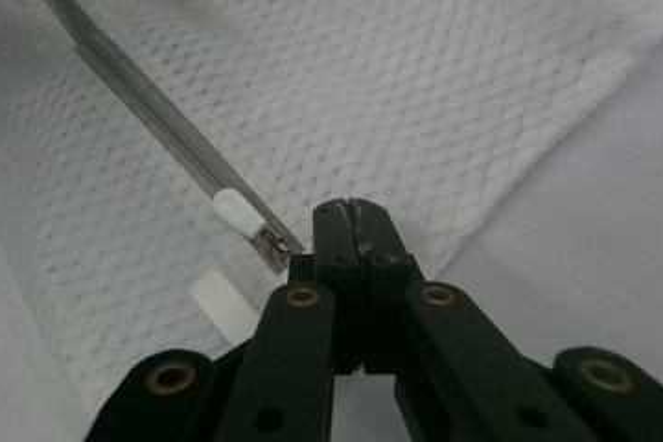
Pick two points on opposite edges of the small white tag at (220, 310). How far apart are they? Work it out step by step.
True size ≈ 1.1 cm
Edges: (210, 319), (240, 295)
Apparent size = √((240 − 210)² + (319 − 295)²) = 38 px
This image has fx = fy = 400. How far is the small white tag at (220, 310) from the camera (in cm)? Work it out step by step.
Depth = focal length × true size ÷ apparent size = 400 × 1.1 ÷ 38 = 11.6 cm
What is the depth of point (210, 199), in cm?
14.2
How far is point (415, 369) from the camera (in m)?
0.070
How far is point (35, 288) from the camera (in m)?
0.143
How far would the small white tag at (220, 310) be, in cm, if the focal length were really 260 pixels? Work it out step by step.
Depth = focal length × true size ÷ apparent size = 260 × 1.1 ÷ 38 = 7.5 cm
